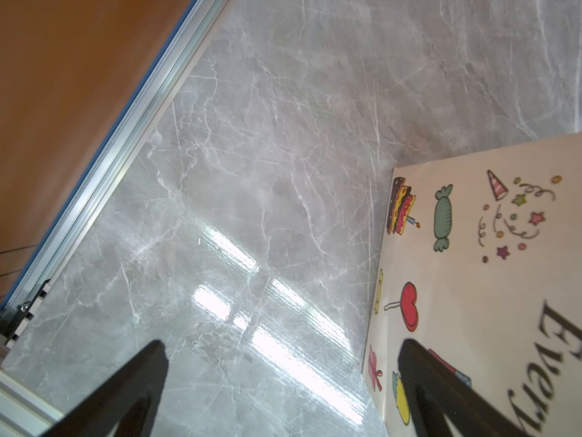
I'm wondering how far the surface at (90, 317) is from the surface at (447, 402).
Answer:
They're about 0.316 meters apart.
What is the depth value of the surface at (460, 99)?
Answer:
Around 0.245 meters.
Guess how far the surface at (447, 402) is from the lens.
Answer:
0.071 meters, roughly.
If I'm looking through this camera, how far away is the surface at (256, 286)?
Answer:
The surface at (256, 286) sits about 0.255 meters away.
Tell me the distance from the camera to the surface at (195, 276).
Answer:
Looks like 0.251 meters.
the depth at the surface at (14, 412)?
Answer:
I'd say 0.259 meters.
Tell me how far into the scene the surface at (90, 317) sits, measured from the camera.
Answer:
Around 0.252 meters.
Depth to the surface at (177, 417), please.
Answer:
Approximately 0.265 meters.
